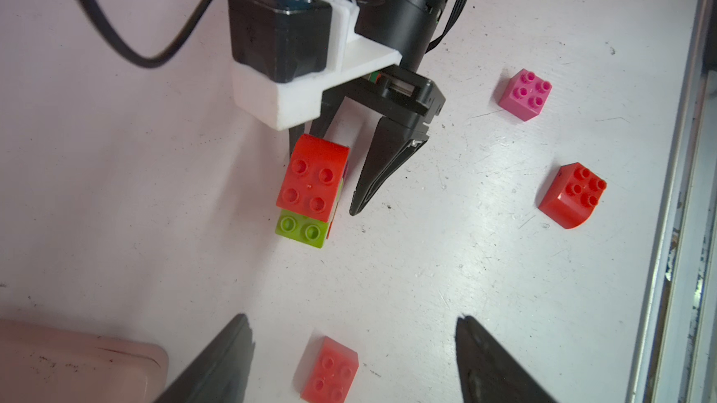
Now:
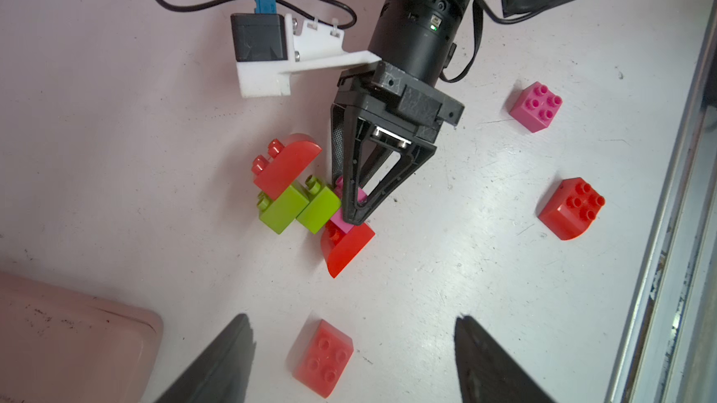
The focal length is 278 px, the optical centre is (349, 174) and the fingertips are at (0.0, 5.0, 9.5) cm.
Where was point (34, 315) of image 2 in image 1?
[39, 363]
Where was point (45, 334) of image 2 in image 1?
[50, 380]
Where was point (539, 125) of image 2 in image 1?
[530, 113]
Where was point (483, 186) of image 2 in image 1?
[478, 182]
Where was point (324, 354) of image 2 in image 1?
[329, 372]
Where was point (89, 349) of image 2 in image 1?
[94, 391]
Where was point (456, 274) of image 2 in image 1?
[459, 275]
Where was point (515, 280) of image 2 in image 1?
[521, 276]
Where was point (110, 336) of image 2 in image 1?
[114, 376]
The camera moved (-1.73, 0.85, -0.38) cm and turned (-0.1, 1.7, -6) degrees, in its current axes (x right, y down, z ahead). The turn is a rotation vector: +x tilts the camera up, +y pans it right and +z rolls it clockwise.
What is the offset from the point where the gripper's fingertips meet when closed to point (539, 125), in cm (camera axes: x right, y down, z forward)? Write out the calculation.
Match in image 1: (530, 113)
Lens distortion: small
Corrected for the turn = (530, 113) rotated by (0.1, -1.7, 6) degrees = (524, 132)
Shift in x = 524 - 539 = -15 px
Pixels from centre = 524 - 349 = 175 px
Depth = (focal length * move right - pixels from centre * move ahead) / shift = (278 * (-1.73) - 175 * (-0.38)) / (-15) = (-480.94 - (-66.5)) / (-15) = -414.44 / (-15) = 27.6 cm
Right of the camera ~ 18.9 cm
Down from the camera ~ -4.6 cm
From the fingertips = (right, down, depth) - fingertips = (18.9, -4.6, 27.6) - (0.0, 5.0, 9.5) = (18.9, -9.6, 18.1) cm
Between the fingers? no
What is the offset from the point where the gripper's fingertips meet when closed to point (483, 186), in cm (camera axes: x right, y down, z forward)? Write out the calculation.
Match in image 1: (478, 182)
Lens distortion: small
Corrected for the turn = (478, 182) rotated by (0.1, -1.7, 6) degrees = (467, 194)
Shift in x = 467 - 483 = -16 px
Pixels from centre = 467 - 349 = 118 px
Depth = (focal length * move right - pixels from centre * move ahead) / shift = (278 * (-1.73) - 118 * (-0.38)) / (-16) = (-480.94 - (-44.84)) / (-16) = -436.1 / (-16) = 27.3 cm
Right of the camera = (x - centre x) * depth / focal length = (483 - 349) * 27.3 / 278 = 13.2 cm
Down from the camera = (y - centre y) * depth / focal length = (186 - 174) * 27.3 / 278 = 1.2 cm
From the fingertips = (right, down, depth) - fingertips = (13.2, 1.2, 27.3) - (0.0, 5.0, 9.5) = (13.2, -3.8, 17.8) cm
Between the fingers? no
